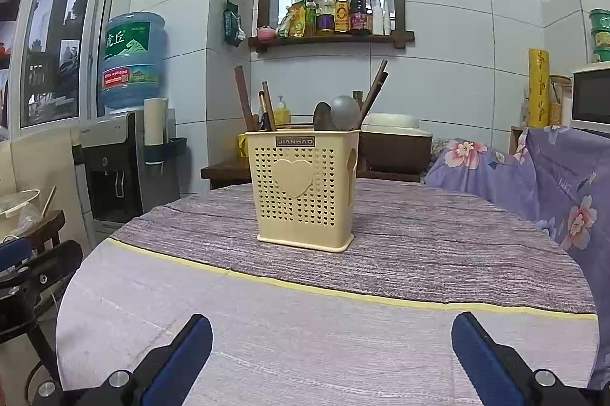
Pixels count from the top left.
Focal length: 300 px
I'm curious how wide the cream perforated utensil holder is.
Answer: 13.6 centimeters
What is the distance between the camera and the cream perforated utensil holder?
Answer: 36.5 centimeters
